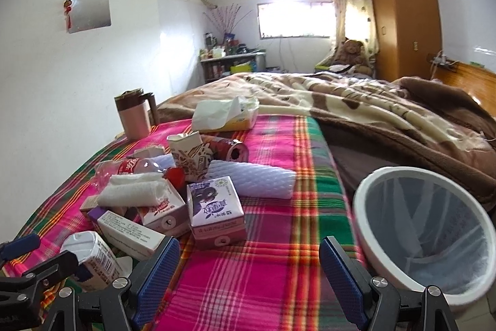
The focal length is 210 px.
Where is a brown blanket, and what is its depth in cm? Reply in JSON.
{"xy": [367, 112], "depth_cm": 61.3}
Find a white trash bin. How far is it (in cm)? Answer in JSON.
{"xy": [424, 232], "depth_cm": 28.2}
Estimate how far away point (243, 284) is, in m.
0.17
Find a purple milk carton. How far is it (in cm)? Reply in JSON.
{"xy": [216, 216], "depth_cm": 19.0}
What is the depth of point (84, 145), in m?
1.07
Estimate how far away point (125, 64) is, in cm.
124.8
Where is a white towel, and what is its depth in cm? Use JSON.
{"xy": [138, 190], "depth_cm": 21.2}
